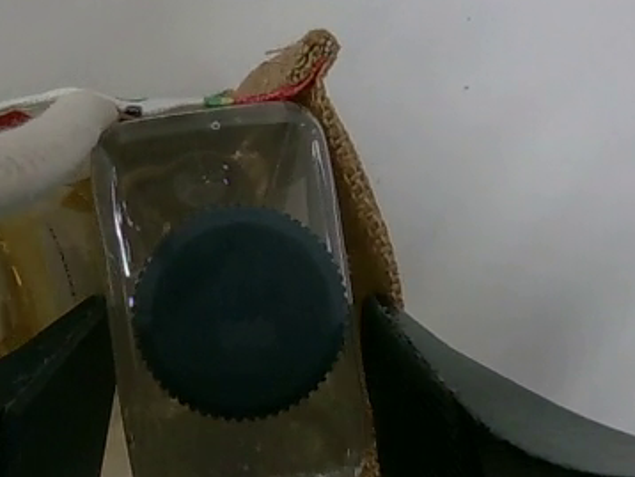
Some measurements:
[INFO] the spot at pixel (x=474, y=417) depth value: 9cm
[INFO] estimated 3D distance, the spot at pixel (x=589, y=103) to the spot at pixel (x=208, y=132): 25cm
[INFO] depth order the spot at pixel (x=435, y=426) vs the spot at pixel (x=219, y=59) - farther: The spot at pixel (x=219, y=59)
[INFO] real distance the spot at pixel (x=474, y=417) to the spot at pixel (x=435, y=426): 1cm
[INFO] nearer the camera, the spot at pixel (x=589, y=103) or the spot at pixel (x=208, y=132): The spot at pixel (x=208, y=132)
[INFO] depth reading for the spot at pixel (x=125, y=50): 28cm
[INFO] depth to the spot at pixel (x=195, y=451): 13cm
